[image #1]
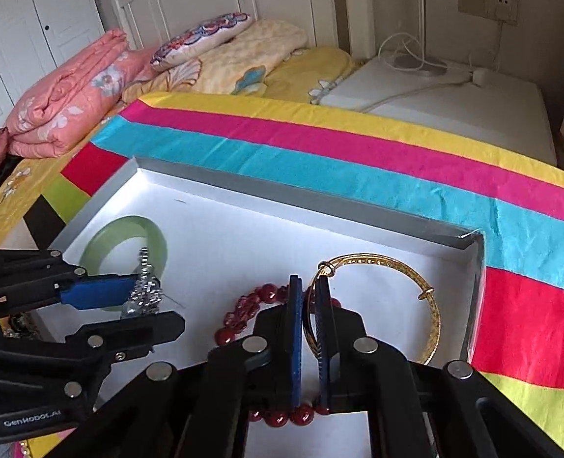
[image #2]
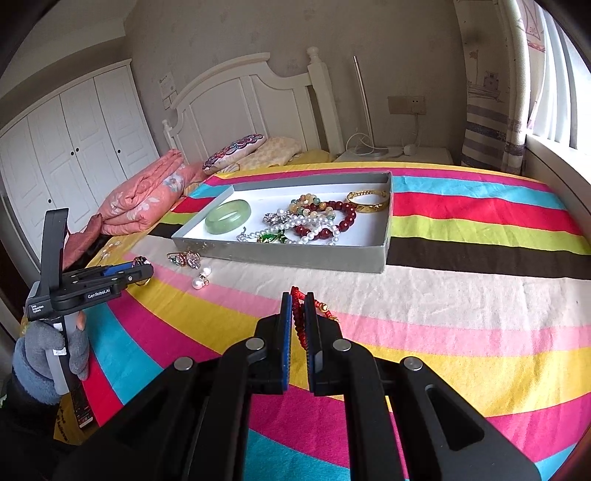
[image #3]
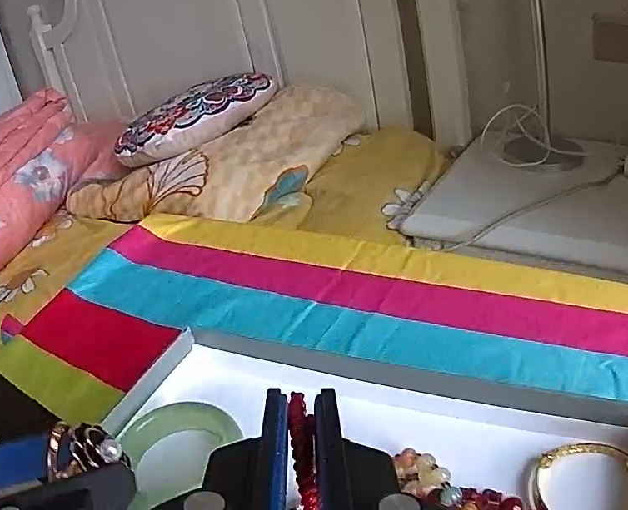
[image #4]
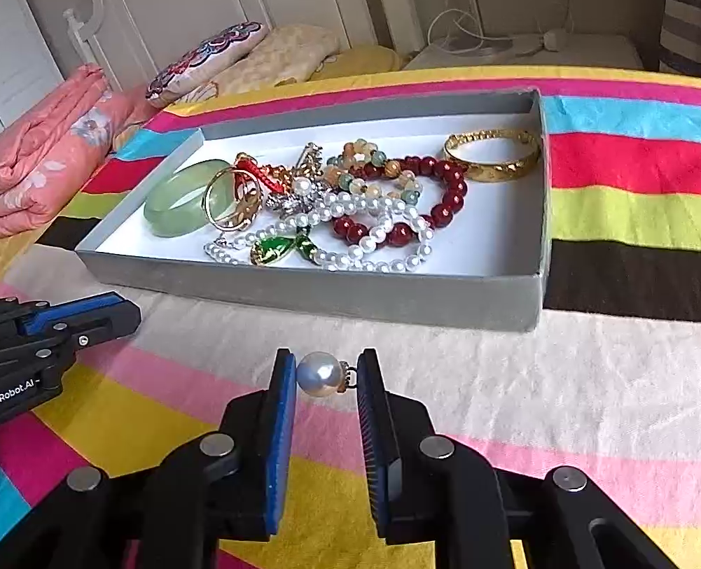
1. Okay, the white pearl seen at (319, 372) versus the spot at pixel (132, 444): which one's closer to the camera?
Closer: the white pearl seen at (319, 372)
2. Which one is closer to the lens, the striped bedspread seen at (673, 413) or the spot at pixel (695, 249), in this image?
Should be the striped bedspread seen at (673, 413).
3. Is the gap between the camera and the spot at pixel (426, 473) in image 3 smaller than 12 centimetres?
no
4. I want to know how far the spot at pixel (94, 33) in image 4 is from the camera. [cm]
Depth: 139.4 centimetres.
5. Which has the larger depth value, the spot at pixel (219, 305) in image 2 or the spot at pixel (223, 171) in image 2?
That's the spot at pixel (223, 171) in image 2.
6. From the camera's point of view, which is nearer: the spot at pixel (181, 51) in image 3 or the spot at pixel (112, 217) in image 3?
That's the spot at pixel (112, 217) in image 3.
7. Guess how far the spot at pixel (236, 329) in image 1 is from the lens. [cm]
15.6 centimetres from the camera.
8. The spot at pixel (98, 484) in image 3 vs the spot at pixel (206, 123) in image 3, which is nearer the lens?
The spot at pixel (98, 484) in image 3 sits closer.
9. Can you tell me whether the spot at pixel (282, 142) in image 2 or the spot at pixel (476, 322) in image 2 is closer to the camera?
That's the spot at pixel (476, 322) in image 2.
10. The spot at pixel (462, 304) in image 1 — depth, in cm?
Depth: 13.2 centimetres.
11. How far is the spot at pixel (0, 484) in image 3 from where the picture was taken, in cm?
The camera is 15.7 centimetres from the spot at pixel (0, 484) in image 3.
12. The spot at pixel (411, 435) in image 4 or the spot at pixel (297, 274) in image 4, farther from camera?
The spot at pixel (297, 274) in image 4 is deeper.
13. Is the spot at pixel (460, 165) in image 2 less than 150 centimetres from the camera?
yes
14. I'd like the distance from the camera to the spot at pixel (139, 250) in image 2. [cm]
About 38.8 centimetres from the camera.
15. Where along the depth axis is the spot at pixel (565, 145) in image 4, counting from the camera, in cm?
Roughly 24.3 centimetres.
